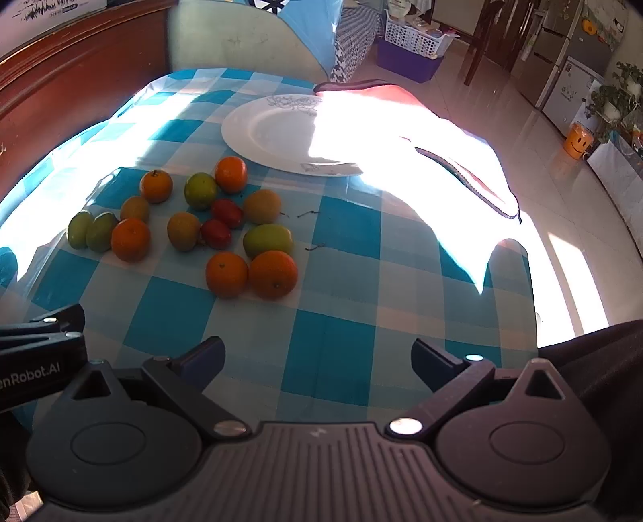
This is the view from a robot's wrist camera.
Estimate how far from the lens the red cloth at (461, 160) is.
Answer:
12.7 in
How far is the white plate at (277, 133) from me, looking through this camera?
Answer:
12.4 in
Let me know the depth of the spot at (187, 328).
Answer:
7.2 in
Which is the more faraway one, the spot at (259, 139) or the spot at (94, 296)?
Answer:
the spot at (259, 139)
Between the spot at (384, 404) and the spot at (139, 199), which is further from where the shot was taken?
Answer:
the spot at (139, 199)
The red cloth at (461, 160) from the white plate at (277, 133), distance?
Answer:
8.9 in
